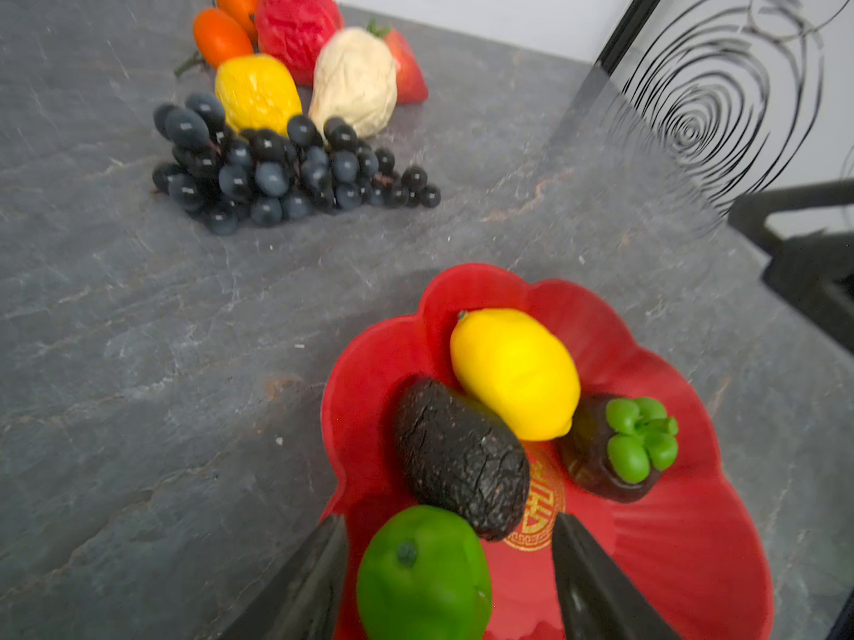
To be horizontally centred in the wrist-camera photo, does the red flower-shaped fruit bowl at pixel 680,538 need to move right or left?
Left.
In the camera image, is the red flower-shaped fruit bowl at pixel 680,538 up or down from the yellow lemon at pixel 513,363?
Down.
With respect to the avocado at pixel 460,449, is the red flower-shaped fruit bowl at pixel 680,538 on the right or the left as seen in the photo?
Right.
Going by the photo, to move the red flower-shaped fruit bowl at pixel 680,538 to where the yellow lemon is, would you go right or left?
Left.
